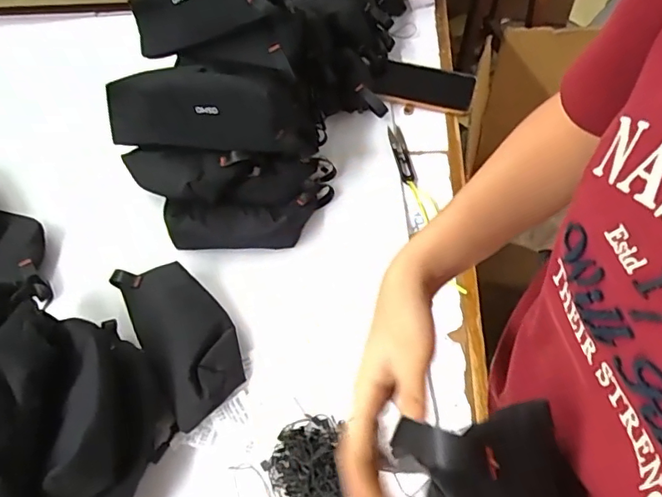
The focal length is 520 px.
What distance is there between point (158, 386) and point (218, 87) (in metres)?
0.331

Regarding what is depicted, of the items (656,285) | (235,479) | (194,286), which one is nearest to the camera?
(656,285)

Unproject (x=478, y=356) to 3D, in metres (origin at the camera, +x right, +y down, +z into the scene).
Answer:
(0.166, 0.121, 0.576)

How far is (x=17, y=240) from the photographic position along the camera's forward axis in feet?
2.262

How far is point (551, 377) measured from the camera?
0.307 m

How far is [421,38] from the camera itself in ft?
2.720

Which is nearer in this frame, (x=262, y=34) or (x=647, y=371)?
(x=647, y=371)

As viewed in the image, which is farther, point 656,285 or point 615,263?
point 615,263

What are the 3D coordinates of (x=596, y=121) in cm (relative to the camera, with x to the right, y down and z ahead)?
(16.8, -8.1, 31.7)

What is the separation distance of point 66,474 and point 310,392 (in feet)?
0.765

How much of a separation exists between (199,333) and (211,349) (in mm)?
24

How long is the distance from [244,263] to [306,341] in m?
0.127

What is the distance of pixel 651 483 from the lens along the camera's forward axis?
0.213 meters

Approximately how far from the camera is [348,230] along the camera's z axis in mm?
676

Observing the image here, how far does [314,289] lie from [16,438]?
32.3 cm

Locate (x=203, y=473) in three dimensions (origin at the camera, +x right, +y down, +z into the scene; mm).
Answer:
(-130, 230, 550)

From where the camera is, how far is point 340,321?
0.621m

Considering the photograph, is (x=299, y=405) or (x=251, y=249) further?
(x=251, y=249)

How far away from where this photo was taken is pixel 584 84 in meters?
0.318

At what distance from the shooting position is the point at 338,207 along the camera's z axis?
688 mm

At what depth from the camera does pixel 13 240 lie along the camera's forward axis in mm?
688

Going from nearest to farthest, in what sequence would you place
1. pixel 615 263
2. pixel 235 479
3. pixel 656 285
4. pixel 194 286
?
pixel 656 285 → pixel 615 263 → pixel 235 479 → pixel 194 286

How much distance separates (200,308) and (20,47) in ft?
2.248
